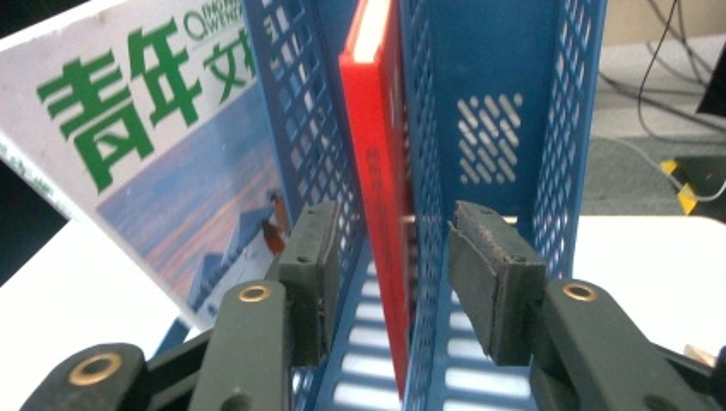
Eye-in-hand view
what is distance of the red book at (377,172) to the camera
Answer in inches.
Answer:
4.7 inches
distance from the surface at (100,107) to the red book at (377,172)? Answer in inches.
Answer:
6.0 inches
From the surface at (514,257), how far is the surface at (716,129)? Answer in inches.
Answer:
71.6 inches
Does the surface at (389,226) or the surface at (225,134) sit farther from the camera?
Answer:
the surface at (225,134)
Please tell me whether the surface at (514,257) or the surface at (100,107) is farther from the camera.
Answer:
the surface at (100,107)
